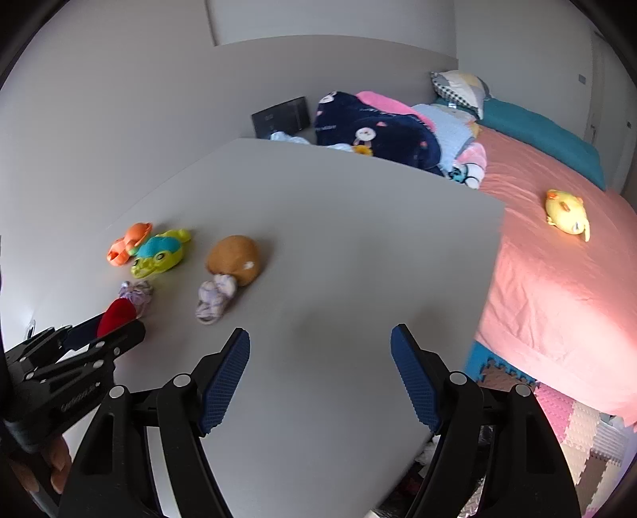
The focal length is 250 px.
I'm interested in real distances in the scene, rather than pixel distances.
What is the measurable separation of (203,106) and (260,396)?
0.476 metres

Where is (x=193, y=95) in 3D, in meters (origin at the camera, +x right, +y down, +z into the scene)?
(-0.230, -0.317, 0.320)

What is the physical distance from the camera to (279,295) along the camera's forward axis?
0.571 ft

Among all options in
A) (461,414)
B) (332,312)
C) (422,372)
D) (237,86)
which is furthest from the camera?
(237,86)

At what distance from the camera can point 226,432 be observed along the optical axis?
0.373 ft

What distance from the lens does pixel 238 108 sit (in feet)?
1.341

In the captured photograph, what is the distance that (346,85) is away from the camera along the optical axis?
23.79 inches

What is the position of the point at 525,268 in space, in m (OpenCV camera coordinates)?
(0.559, 0.000, 0.488)

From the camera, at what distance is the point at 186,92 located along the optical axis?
30.5 centimetres

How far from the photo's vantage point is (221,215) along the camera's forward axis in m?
0.252

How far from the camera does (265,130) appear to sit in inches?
18.94

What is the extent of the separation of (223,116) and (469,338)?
0.522 meters

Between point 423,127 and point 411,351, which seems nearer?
point 411,351

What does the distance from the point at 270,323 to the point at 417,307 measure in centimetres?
9.9

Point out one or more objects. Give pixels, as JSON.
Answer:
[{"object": "yellow plush", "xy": [567, 215]}, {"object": "salmon sheet", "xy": [557, 287]}]

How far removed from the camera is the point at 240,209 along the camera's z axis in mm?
254

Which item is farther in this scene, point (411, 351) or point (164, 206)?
point (164, 206)

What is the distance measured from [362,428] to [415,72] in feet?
4.690
